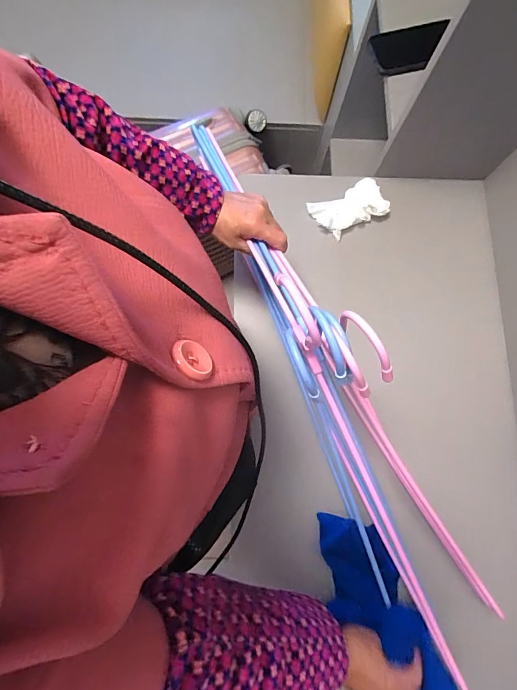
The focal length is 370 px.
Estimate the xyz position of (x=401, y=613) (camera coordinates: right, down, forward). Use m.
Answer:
(0.193, 0.361, 0.494)

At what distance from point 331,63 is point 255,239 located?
93.9 cm

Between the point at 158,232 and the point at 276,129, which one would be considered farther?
the point at 276,129

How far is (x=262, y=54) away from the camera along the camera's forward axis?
3.881 feet

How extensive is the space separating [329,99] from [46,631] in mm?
1322

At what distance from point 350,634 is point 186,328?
46.8 cm

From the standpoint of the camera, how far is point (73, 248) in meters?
0.154

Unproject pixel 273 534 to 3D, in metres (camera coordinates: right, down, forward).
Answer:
(0.025, 0.307, 0.596)

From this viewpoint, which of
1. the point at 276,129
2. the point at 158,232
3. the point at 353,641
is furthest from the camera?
the point at 276,129

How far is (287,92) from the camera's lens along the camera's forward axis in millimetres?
1217

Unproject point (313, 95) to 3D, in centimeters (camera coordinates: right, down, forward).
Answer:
(17.3, -78.1, 115.1)

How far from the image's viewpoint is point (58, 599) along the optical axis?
0.523ft

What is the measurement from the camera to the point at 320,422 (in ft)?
2.015

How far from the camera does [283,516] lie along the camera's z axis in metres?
0.606

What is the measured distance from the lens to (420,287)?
0.869 m

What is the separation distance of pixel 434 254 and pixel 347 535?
0.614 m

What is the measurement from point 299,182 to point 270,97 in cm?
76.0

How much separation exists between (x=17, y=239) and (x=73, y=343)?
0.208 ft

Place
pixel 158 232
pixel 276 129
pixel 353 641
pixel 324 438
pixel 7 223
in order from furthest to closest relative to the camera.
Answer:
pixel 276 129
pixel 324 438
pixel 353 641
pixel 158 232
pixel 7 223

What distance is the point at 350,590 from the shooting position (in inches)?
20.85

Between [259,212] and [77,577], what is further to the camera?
[259,212]

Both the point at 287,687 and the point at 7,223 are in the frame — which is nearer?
the point at 7,223

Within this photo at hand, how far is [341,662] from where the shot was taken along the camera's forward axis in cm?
40.9
